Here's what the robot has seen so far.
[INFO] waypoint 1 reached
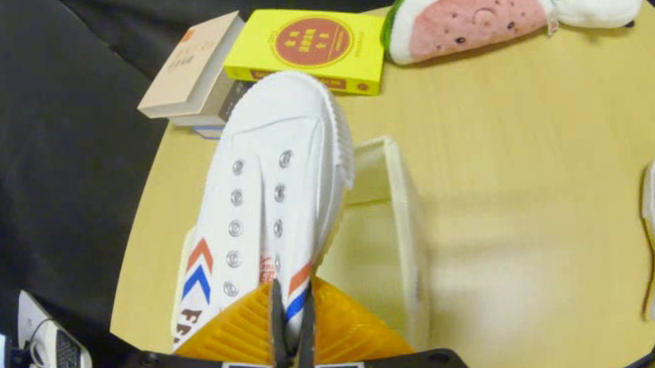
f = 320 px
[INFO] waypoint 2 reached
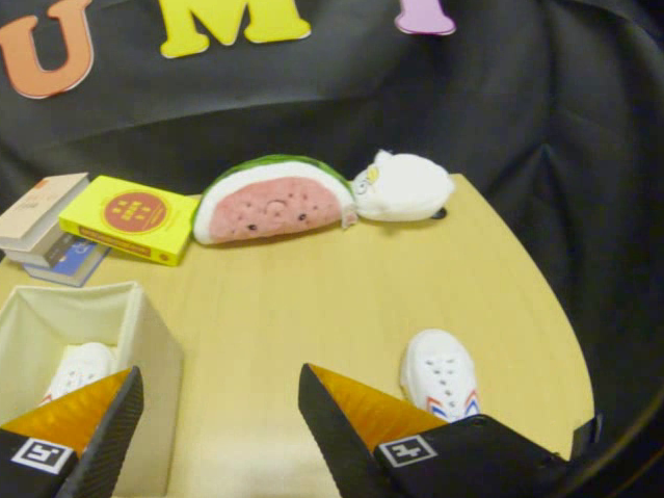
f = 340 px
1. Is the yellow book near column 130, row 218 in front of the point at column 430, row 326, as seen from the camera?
No
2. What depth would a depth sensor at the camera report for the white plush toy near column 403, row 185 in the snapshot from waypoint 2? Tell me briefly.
Around 582 mm.
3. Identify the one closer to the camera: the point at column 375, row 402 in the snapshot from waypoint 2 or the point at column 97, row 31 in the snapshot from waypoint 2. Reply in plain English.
Should be the point at column 375, row 402 in the snapshot from waypoint 2.
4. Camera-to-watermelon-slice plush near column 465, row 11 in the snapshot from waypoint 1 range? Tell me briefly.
Roughly 364 mm.
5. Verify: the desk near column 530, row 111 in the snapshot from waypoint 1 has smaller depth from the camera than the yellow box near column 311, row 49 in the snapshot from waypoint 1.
Yes
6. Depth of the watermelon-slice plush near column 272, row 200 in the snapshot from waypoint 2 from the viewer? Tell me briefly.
Around 553 mm.
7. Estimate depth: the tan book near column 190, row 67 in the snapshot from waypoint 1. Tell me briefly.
That's 514 mm.
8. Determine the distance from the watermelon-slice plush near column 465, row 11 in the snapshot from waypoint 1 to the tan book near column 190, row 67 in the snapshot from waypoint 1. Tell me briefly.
Close to 487 mm.
